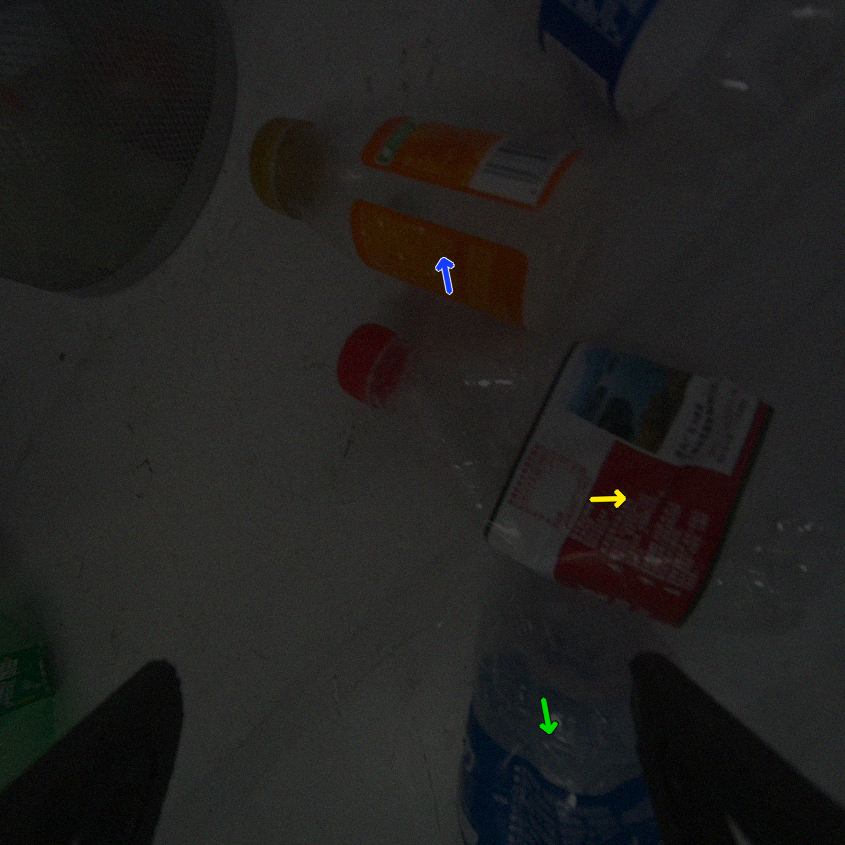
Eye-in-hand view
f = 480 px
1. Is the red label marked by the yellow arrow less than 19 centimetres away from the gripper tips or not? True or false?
True.
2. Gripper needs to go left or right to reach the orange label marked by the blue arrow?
Right.
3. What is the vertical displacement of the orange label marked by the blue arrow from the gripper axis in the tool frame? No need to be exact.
Up by 6 centimetres.
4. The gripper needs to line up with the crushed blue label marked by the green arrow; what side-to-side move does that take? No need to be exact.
Right by 4 centimetres.
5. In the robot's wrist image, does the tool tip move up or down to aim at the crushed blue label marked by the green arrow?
Down.
